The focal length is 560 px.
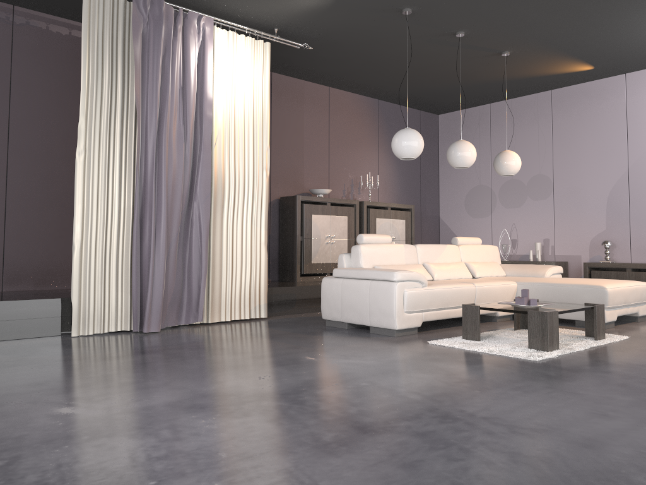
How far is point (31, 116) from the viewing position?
17.6ft

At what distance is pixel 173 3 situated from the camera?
5.25m

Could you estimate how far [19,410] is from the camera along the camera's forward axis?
2.43m

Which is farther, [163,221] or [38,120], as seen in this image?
[38,120]

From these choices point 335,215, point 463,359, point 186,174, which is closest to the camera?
point 463,359

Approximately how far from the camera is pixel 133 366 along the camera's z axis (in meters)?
3.34

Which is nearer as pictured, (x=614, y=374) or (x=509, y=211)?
(x=614, y=374)

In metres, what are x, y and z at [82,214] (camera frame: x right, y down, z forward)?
(-1.95, 0.00, 4.52)

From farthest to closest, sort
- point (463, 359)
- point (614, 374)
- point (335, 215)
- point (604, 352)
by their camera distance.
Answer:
1. point (335, 215)
2. point (604, 352)
3. point (463, 359)
4. point (614, 374)

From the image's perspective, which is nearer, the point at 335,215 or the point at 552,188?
the point at 335,215

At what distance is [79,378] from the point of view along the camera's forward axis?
9.91 ft

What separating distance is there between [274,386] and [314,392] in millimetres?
233

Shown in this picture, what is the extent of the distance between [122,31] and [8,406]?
3359mm

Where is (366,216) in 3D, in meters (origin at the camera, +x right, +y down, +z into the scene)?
(0.61, 0.02, 7.79)

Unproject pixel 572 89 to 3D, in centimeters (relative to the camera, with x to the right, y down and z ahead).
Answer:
(347, -174, 778)

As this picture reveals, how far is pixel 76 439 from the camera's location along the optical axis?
206cm

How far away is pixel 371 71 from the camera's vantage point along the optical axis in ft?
23.7

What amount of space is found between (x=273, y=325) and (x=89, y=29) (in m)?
3.00

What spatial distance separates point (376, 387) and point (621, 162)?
5884 mm

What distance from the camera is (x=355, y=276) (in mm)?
4842

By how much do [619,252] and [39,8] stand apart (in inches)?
285

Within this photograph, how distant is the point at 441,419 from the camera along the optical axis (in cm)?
233

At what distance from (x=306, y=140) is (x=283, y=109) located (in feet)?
1.74
